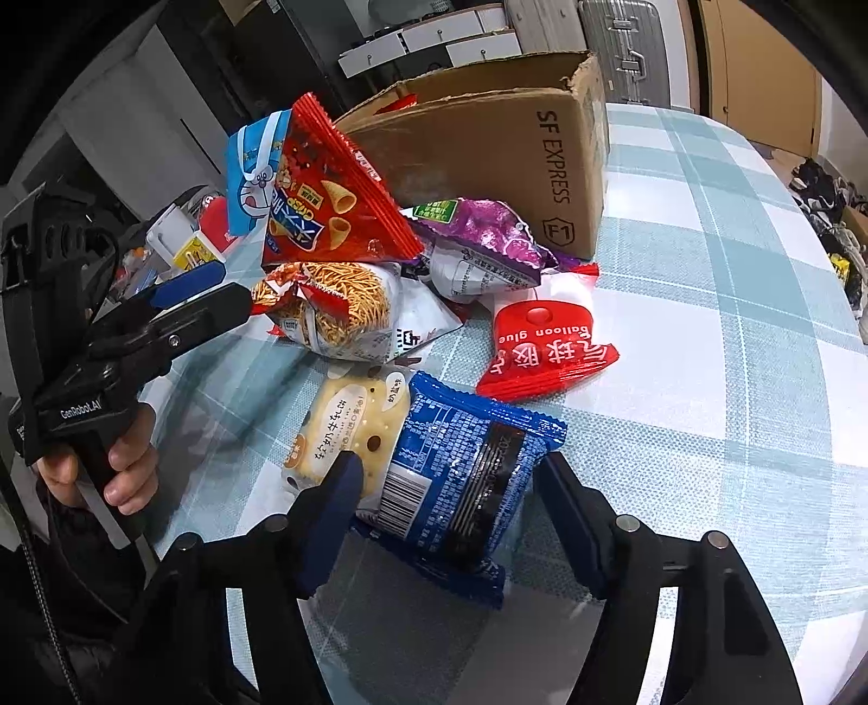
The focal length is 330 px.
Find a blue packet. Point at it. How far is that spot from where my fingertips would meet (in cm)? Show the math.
Where the fingertips would meet: at (452, 468), depth ≈ 12.9 cm
Blue packet: at (465, 456), depth ≈ 11.0 cm
Forward = object depth - fingertip depth = 11.0 - 12.9 = -1.9 cm
Right of the fingertips ≈ 0.4 cm
Down from the fingertips ≈ -1.0 cm
Straight-line distance = √(forward² + right² + down²) = √((-1.9)² + 0.4² + (-1.0)²) = 2.2 cm
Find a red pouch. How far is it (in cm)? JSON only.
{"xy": [332, 209], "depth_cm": 12.0}
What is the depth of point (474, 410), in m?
0.122
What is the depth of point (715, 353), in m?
0.124
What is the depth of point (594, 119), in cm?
13.1
